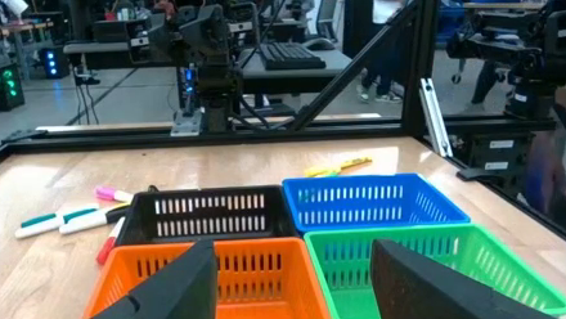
* **distance camera to pixel <304, 220>:** 18.0 inches
* **pixel <408, 54> camera range:** 30.2 inches
* **farther of pixel <122, 39> and pixel <221, 306>:** pixel <122, 39>
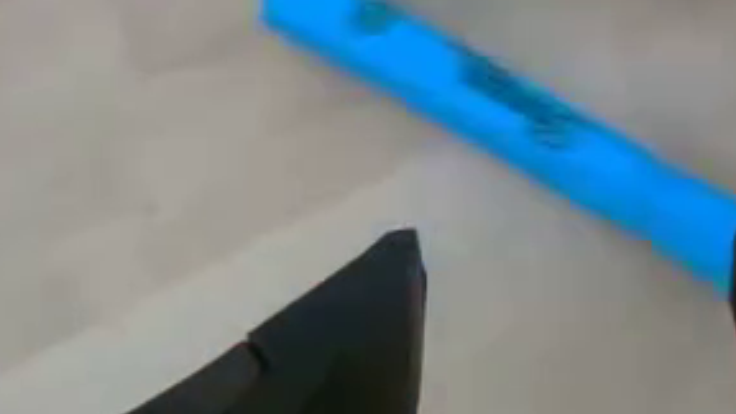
* **distance camera to pixel <727, 374>:** 6.6 inches
* **pixel <24, 75> camera range:** 8.7 inches
* **farther of pixel <691, 136> and pixel <215, 208>:** pixel <215, 208>
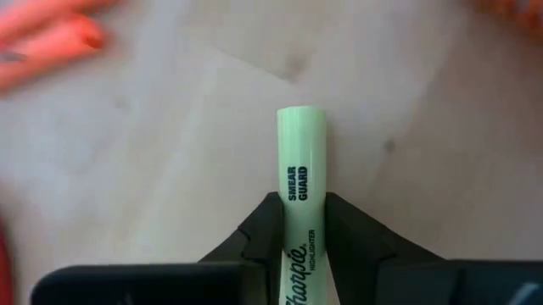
* **distance camera to pixel <196, 48>:** 5.4 inches
* **pixel <64, 85> camera range:** 6.6 inches
* **farther of pixel <423, 241> and pixel <200, 123>:** pixel <200, 123>
